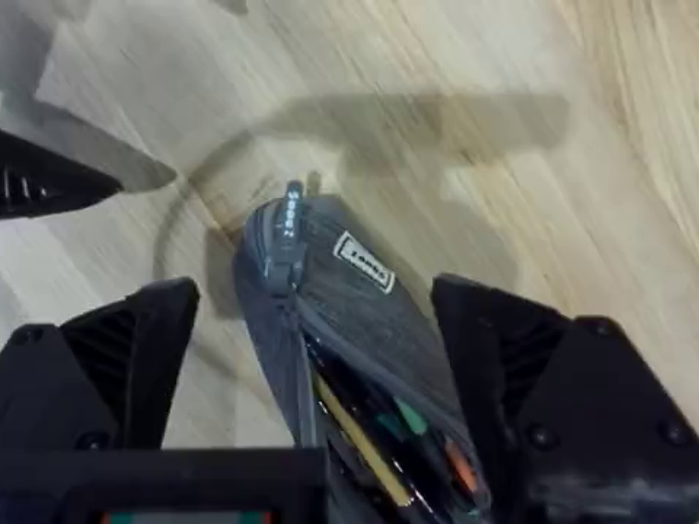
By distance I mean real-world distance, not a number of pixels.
Pixel [676, 152] and pixel [654, 320] sit about 4.0 in from each other.
From the lens, pixel [654, 320] is about 13.3 in away.
The depth of pixel [41, 316] is 12.9 in.
Measured in 3D, the distance from pixel [168, 35] to pixel [517, 134] is 8.2 in.
Relative to the camera, pixel [536, 256] sits at a depth of 12.9 in.
Pixel [460, 139] appears at a camera distance of 12.3 in.
The range from the camera to pixel [168, 35] is 11.7 in.
The 3D distance between pixel [460, 139] and pixel [536, 256] comes to 3.3 in.
